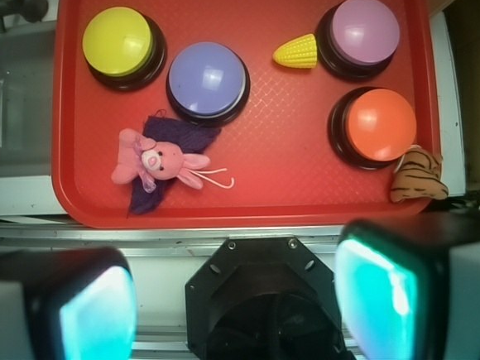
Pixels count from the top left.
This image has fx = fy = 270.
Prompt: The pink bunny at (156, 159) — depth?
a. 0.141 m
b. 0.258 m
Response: b

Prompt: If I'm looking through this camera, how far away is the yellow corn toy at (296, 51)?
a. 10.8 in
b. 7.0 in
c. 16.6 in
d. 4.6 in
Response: a

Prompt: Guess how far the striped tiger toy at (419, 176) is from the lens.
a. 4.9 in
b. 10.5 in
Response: b

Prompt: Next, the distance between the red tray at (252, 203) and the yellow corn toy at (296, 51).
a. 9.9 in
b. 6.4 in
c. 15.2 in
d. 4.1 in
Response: b

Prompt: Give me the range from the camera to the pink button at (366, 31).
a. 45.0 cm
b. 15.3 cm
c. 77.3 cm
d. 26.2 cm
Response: d

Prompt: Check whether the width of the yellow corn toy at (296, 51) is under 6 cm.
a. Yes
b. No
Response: a

